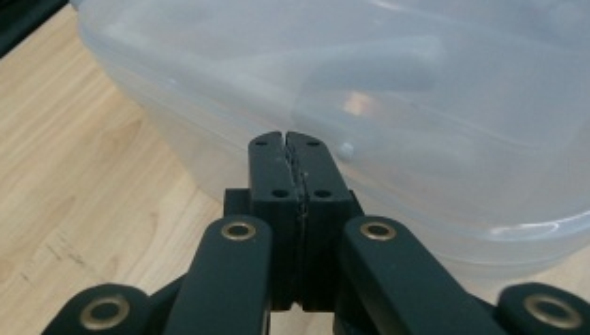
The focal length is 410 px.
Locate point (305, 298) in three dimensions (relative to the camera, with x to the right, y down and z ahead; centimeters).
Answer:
(0.2, 2.9, 9.1)

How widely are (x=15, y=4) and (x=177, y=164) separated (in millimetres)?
1945

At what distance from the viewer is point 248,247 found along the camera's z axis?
7.3cm

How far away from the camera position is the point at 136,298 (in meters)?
0.060

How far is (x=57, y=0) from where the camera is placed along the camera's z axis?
162.5 centimetres

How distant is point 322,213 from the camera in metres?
0.087

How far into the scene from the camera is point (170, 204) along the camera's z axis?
23.5 centimetres

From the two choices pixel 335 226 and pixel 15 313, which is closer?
pixel 335 226

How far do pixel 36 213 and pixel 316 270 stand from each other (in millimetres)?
230

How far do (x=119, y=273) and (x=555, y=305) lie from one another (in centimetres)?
20.6

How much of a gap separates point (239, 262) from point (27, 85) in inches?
13.28

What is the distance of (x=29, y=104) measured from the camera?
30.4 centimetres

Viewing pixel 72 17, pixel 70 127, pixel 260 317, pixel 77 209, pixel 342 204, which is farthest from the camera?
pixel 72 17

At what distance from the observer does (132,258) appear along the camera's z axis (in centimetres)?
21.9

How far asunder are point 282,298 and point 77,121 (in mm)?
258

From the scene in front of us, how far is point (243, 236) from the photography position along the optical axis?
0.077m

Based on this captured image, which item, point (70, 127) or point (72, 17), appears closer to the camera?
point (70, 127)

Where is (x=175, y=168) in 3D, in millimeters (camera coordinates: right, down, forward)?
(-75, 1, 249)

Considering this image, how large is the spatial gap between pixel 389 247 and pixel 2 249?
25.6cm

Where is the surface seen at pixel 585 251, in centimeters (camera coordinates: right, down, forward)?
(12.9, 3.8, 19.4)

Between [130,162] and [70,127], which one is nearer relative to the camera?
[130,162]

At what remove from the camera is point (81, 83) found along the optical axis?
308mm

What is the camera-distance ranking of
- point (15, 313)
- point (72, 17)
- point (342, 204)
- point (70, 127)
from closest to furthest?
1. point (342, 204)
2. point (15, 313)
3. point (70, 127)
4. point (72, 17)
